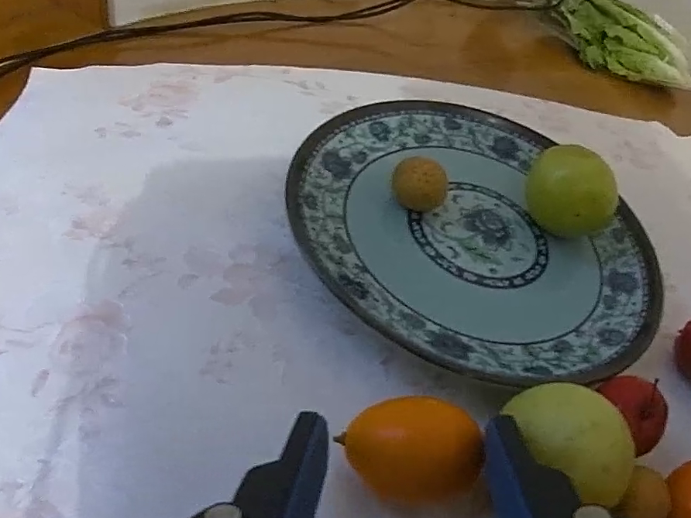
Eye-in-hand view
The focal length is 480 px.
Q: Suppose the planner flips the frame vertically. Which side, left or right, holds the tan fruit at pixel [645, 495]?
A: right
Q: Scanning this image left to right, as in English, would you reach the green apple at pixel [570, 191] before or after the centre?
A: after
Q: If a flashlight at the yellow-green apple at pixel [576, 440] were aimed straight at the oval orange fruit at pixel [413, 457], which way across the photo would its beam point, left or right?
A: left
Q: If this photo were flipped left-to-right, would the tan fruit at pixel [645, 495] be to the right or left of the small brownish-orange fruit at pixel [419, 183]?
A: left
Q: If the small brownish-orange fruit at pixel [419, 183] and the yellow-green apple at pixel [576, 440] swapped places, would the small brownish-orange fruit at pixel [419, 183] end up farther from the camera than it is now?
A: no
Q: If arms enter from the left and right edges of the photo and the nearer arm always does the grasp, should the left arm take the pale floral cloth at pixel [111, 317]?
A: yes
